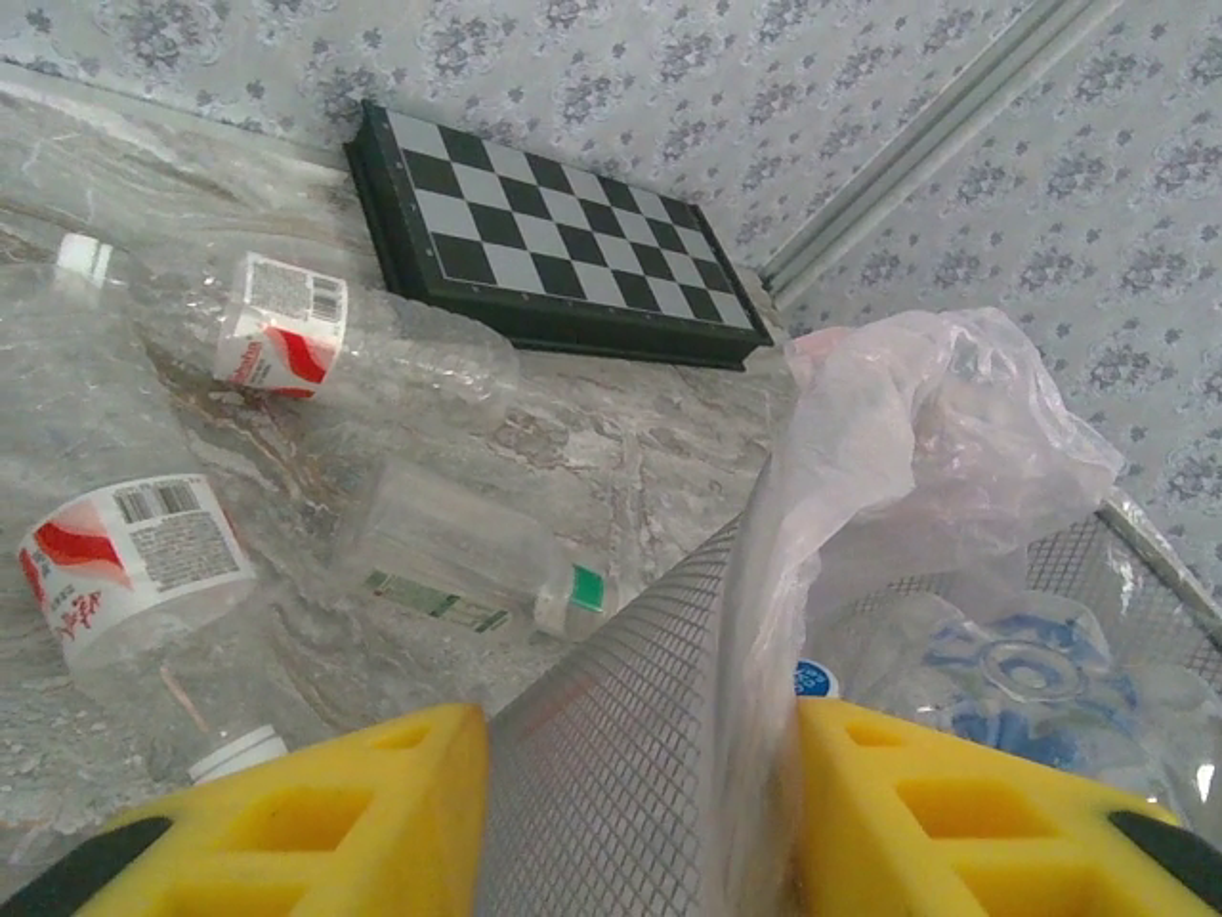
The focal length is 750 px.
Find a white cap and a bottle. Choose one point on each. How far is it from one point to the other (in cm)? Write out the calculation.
White cap: at (256, 746), depth ≈ 27.5 cm
Bottle: at (426, 545), depth ≈ 34.5 cm
Gap across the image ≈ 8.1 cm
Depth gap = 34.5 - 27.5 = 7.0 cm
Straight-line distance = √(gap across the image² + depth gap²) = √(8.1² + 7.0²) = 10.7 cm
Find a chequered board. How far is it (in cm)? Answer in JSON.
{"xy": [527, 224], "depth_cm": 56.4}
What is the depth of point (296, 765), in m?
0.073
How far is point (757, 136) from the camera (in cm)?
71.5
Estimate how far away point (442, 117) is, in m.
0.573
